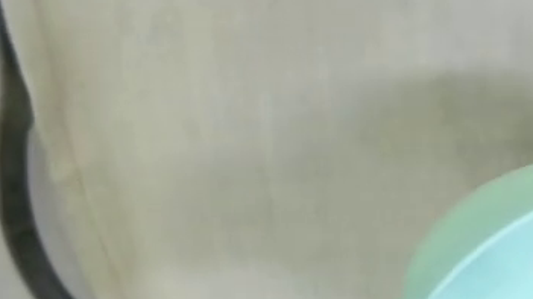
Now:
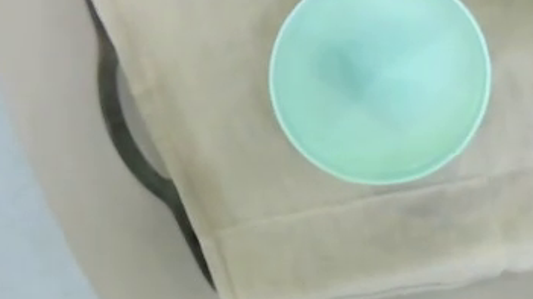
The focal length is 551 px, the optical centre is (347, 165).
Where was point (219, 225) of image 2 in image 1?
out of view
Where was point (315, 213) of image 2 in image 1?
out of view
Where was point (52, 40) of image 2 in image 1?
out of view
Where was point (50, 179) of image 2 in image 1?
out of view
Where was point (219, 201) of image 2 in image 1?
out of view
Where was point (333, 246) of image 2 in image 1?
out of view
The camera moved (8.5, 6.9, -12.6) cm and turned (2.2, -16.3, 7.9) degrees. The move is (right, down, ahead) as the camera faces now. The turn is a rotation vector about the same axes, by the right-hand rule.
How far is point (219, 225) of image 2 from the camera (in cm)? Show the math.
In image 1: out of view, so can't triangulate
Depth by eye ≈ 35.9 cm
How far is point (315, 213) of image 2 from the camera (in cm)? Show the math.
In image 1: out of view, so can't triangulate
Depth by eye ≈ 36.0 cm
